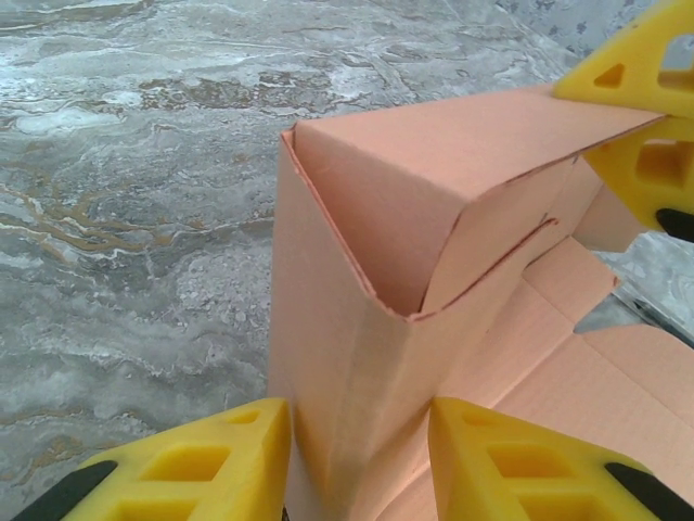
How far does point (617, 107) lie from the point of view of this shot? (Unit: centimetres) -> 9.4
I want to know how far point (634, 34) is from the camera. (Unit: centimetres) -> 8.8
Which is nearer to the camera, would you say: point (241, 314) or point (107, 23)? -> point (241, 314)
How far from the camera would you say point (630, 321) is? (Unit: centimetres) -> 22.8
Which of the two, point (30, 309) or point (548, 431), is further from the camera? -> point (30, 309)
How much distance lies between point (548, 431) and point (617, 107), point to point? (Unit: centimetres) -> 7.2
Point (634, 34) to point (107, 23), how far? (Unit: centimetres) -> 26.8
